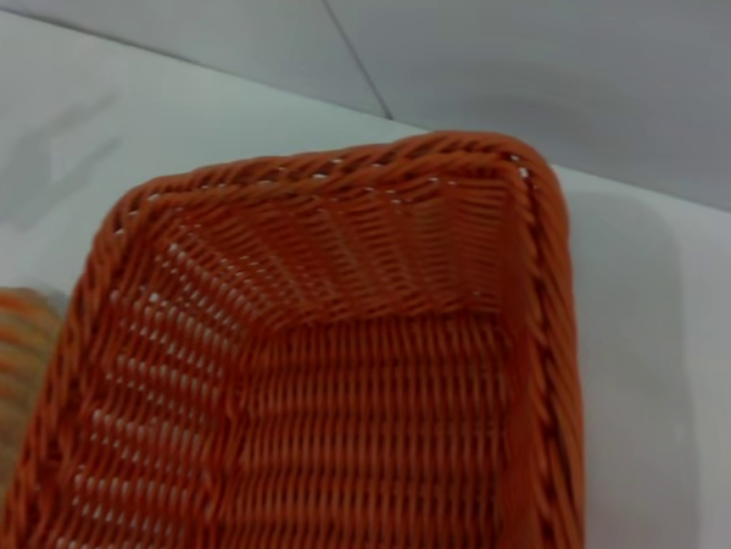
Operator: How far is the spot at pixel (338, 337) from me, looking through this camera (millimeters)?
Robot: 351 mm
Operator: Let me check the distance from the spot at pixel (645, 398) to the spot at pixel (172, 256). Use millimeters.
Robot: 203 mm
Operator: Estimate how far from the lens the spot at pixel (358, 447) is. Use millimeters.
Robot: 317 mm
